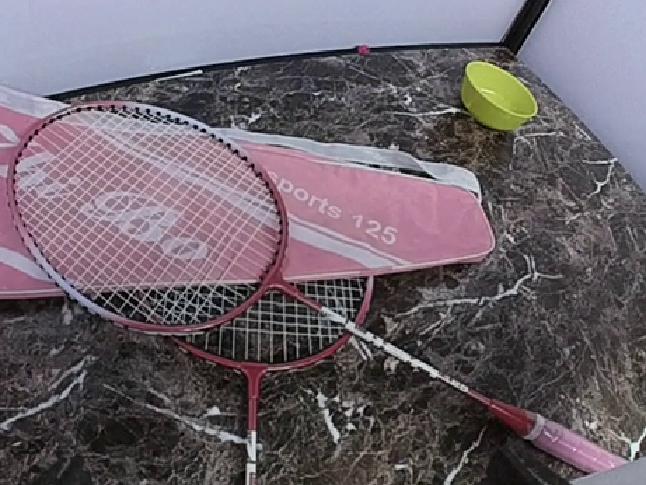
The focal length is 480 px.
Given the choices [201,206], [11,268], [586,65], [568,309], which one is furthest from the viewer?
[586,65]

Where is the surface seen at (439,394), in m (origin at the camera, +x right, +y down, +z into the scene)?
(0.095, 0.122, 0.370)

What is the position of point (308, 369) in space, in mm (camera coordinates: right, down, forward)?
(-10, 95, 351)

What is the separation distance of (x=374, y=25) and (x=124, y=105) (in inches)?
15.97

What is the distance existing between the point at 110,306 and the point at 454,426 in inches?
10.91

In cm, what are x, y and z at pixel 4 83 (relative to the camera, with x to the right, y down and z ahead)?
(-32.4, -16.4, 39.9)

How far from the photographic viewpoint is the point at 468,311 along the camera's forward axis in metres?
0.427

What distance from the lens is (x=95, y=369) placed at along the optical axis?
29.9 centimetres

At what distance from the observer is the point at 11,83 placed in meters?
0.404

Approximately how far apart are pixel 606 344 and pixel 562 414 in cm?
12.0

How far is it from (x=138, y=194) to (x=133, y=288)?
9.1 centimetres

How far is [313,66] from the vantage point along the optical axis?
0.579 m

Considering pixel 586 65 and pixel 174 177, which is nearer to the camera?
pixel 174 177

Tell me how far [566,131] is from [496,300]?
1.361 ft

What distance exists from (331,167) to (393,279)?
0.390 ft

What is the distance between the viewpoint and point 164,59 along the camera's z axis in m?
0.505

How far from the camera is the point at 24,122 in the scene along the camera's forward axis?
0.364 metres

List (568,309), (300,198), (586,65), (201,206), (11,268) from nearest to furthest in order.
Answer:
(11,268) → (201,206) → (300,198) → (568,309) → (586,65)

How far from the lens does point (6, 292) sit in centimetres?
28.9

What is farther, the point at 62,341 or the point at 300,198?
the point at 300,198

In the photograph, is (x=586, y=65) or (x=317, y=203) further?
(x=586, y=65)

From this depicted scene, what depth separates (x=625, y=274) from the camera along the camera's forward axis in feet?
1.778

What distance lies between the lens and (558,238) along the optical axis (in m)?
0.533
